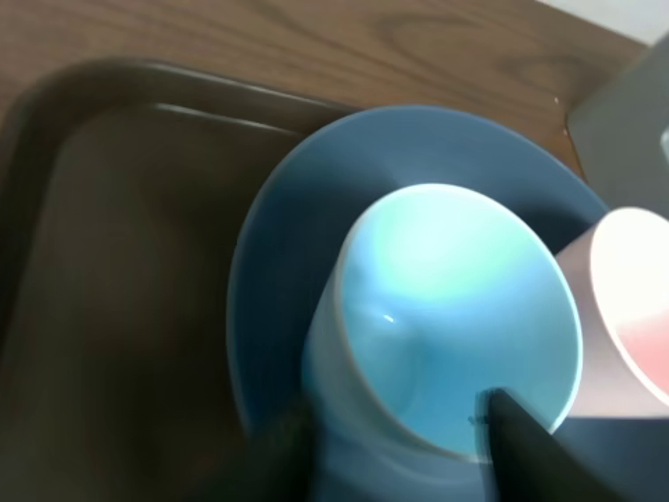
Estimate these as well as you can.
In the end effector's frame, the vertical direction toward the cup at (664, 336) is down.
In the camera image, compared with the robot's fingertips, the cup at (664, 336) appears higher.
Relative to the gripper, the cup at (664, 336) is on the right.
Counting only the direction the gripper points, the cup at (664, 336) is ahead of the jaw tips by 7.7 centimeters.
